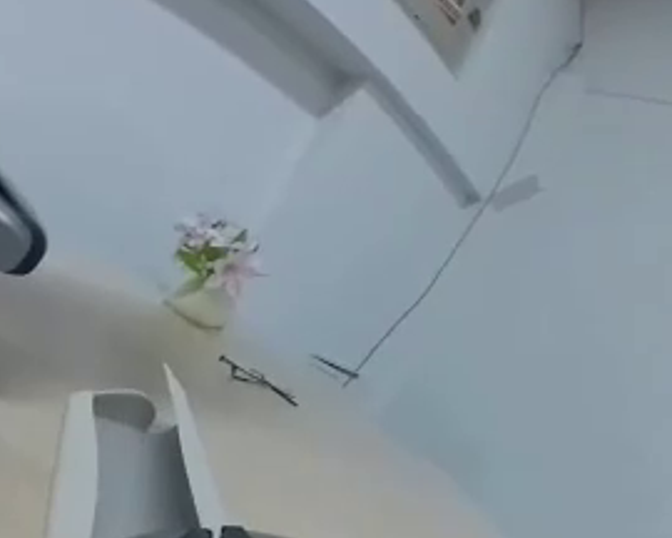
* **depth reading for the point at x=165, y=202:** 93.7 cm
* **depth reading for the point at x=324, y=28:** 95.1 cm
* **depth reading for the point at x=499, y=494:** 110.2 cm
* **depth reading for the point at x=240, y=467:** 26.4 cm
